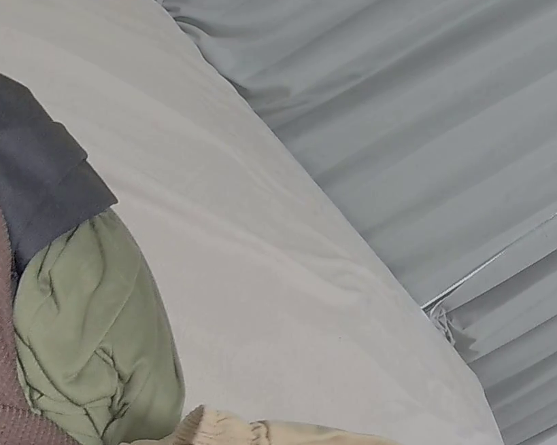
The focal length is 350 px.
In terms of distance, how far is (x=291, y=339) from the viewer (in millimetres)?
363

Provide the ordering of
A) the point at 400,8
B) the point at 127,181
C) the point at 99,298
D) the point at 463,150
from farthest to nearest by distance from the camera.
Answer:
1. the point at 463,150
2. the point at 400,8
3. the point at 127,181
4. the point at 99,298

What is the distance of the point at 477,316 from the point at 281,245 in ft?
3.739

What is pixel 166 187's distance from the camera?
0.365 meters

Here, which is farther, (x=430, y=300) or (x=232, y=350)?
(x=430, y=300)

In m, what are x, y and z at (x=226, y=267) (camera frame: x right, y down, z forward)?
(-0.053, 0.044, 0.358)

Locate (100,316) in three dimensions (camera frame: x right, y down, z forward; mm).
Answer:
(-91, 44, 167)

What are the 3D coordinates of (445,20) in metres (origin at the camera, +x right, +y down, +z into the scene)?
(0.456, -0.614, 0.923)

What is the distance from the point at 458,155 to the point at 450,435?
33.25 inches

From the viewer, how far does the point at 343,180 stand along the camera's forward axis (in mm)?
1143

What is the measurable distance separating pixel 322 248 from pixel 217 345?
43.0cm

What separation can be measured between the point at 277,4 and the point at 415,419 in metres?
1.060

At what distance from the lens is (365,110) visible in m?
1.048

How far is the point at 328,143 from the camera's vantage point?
1.097 metres

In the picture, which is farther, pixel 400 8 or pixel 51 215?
pixel 400 8

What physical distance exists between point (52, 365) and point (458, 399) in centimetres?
99.0

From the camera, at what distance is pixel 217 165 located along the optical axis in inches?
20.56

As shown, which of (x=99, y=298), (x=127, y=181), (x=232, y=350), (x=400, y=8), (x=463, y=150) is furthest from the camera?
(x=463, y=150)

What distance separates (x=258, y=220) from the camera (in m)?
0.507

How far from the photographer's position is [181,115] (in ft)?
1.761

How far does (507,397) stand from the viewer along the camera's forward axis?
4.581 ft

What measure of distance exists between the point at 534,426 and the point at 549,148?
5.047 feet

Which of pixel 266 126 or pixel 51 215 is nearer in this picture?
pixel 51 215
